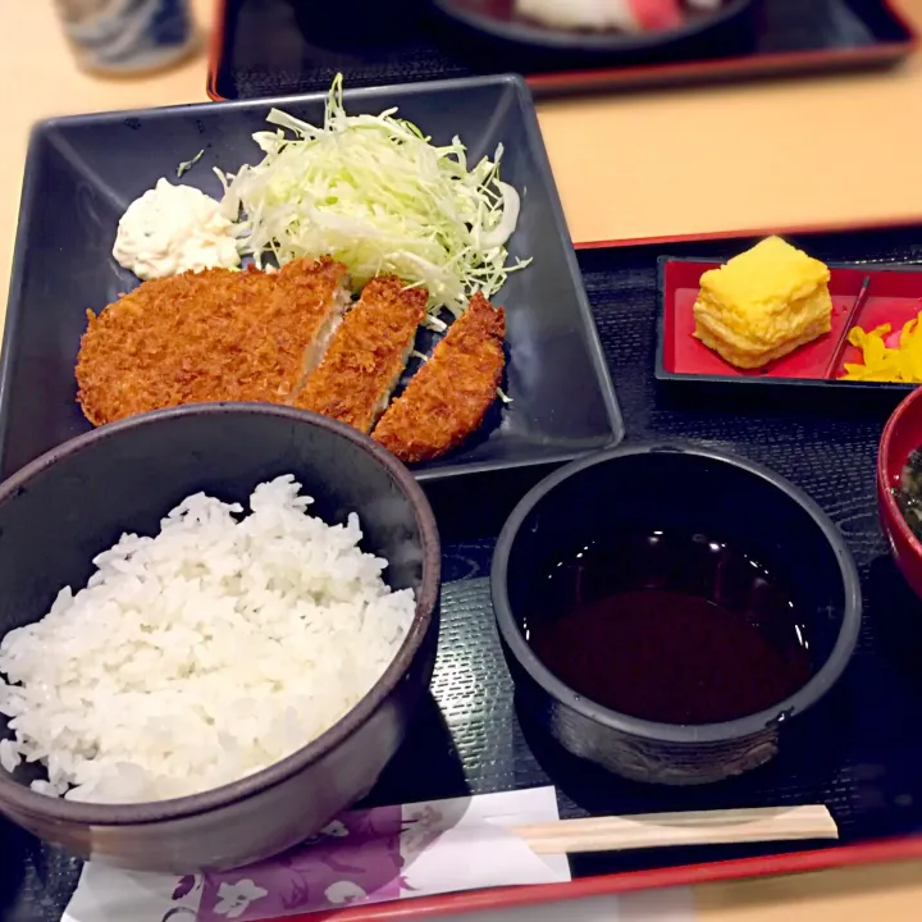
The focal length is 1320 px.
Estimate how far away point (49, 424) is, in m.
0.46
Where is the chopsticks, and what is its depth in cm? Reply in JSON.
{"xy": [680, 830], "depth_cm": 37.5}
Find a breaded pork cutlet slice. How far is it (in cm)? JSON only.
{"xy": [208, 339], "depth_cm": 48.3}
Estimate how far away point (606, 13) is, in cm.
62.5
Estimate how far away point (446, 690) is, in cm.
41.5
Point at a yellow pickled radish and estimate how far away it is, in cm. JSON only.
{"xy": [902, 356], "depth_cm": 49.8}
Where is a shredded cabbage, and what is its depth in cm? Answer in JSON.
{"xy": [378, 202], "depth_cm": 54.1}
